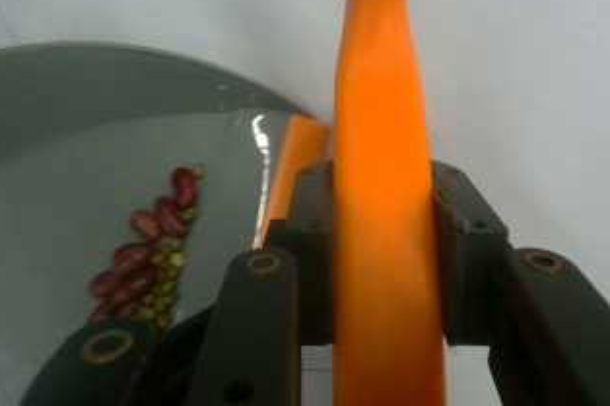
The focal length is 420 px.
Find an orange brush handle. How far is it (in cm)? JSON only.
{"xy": [387, 290], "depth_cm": 8.3}
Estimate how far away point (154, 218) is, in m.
0.15
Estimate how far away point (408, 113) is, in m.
0.10
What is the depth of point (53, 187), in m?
0.16
